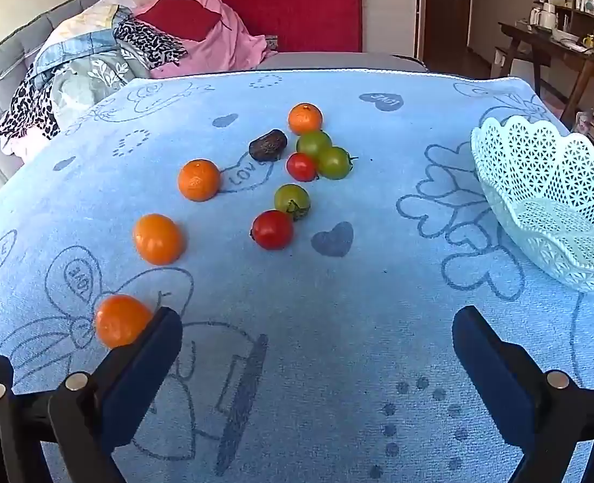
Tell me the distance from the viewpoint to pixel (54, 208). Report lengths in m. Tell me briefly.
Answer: Pixel (54, 208) lies at roughly 0.302 metres from the camera.
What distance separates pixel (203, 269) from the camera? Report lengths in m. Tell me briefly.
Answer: Seen from the camera, pixel (203, 269) lies at a depth of 0.240 metres.
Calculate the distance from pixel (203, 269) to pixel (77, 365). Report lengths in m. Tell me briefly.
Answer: A string stretched from pixel (203, 269) to pixel (77, 365) would measure 0.121 metres.
